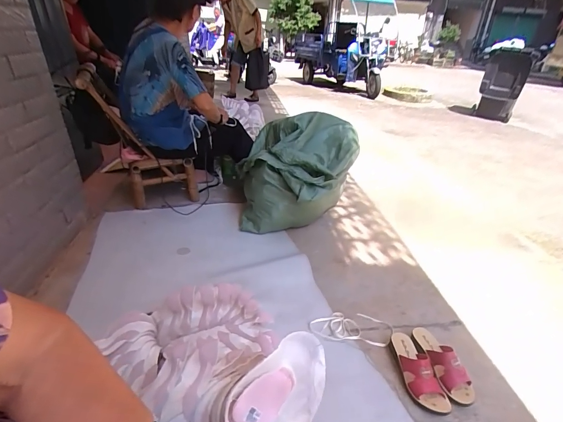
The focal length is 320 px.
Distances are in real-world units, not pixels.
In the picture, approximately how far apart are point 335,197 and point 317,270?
1.616ft

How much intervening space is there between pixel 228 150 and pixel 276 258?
0.613 meters

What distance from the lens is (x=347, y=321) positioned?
100.7 cm

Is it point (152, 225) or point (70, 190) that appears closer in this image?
point (70, 190)

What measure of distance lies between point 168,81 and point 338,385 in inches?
47.67

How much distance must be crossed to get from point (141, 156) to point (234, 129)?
44.2 centimetres

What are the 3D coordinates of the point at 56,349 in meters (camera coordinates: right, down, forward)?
(-0.191, 0.117, 0.274)

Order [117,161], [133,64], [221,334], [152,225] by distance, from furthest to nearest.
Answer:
[117,161] > [152,225] > [133,64] > [221,334]

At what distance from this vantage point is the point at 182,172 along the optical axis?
1547 mm

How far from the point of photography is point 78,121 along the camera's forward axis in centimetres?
139.6

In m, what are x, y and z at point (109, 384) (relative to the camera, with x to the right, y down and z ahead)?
(-0.150, 0.152, 0.281)

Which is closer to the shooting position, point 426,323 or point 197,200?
point 426,323

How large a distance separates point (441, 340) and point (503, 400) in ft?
0.691

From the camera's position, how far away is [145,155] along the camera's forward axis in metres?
1.410

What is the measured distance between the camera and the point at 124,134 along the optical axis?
137.8 cm

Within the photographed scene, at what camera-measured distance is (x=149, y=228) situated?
1440 millimetres

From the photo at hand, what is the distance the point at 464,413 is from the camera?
2.567 ft

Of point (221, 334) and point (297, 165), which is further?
point (297, 165)

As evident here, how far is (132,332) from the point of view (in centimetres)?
75.5

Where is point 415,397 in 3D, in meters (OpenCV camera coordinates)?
(0.337, 0.468, 0.785)

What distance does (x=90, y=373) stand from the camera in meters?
0.277

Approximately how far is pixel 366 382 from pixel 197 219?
0.992 m

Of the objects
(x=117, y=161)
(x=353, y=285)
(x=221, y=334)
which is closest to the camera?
(x=221, y=334)
